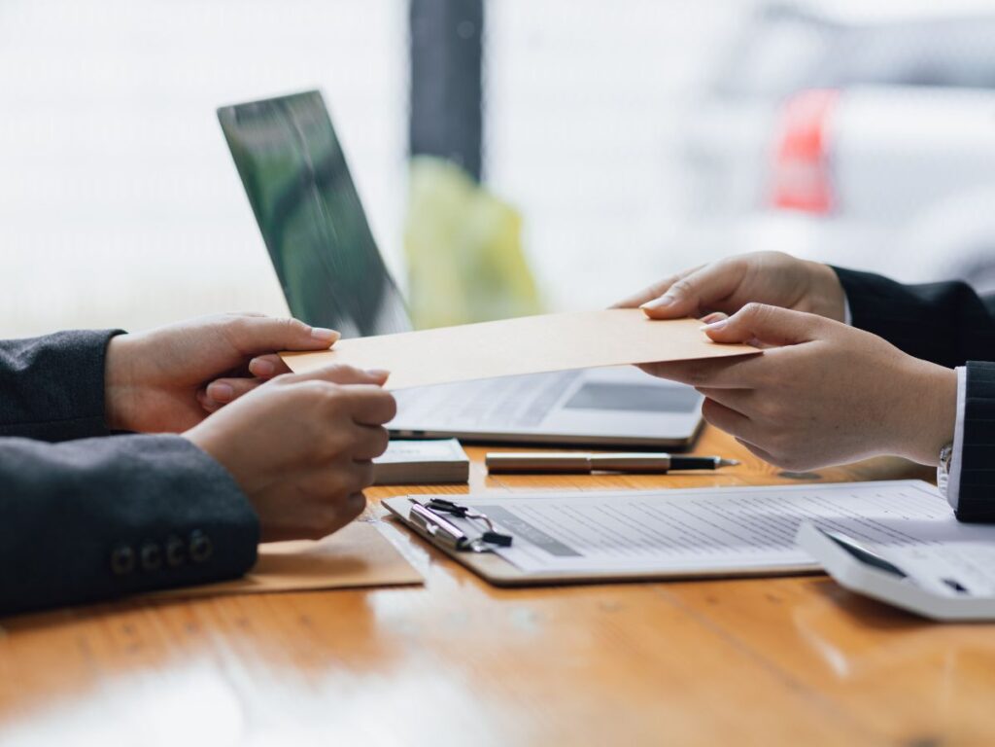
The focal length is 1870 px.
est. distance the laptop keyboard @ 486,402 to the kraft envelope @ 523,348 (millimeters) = 291
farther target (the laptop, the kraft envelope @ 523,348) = laptop
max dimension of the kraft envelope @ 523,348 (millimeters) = 239
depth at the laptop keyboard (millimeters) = 1235
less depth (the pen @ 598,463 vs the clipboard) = clipboard
